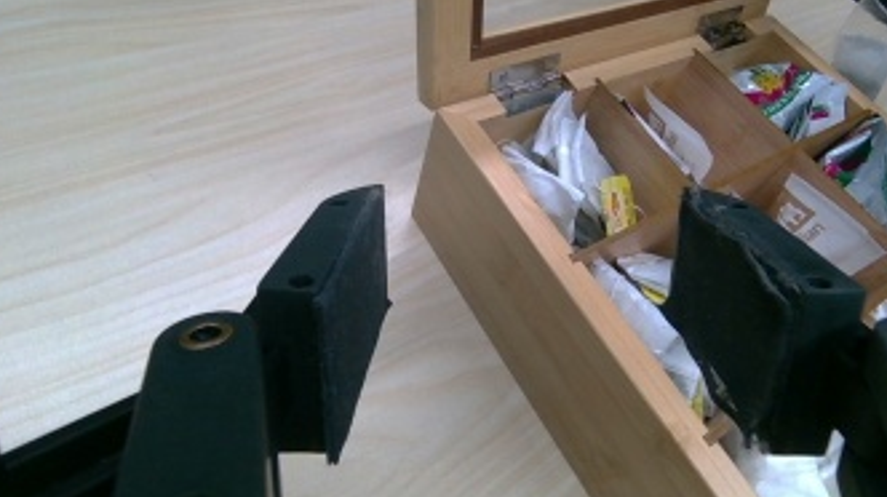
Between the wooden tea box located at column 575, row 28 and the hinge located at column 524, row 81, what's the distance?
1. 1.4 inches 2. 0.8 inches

1

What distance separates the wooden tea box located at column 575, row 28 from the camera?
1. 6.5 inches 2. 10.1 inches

2

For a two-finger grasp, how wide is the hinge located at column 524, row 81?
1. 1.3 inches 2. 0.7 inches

2

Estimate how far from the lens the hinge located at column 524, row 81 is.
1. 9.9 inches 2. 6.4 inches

1

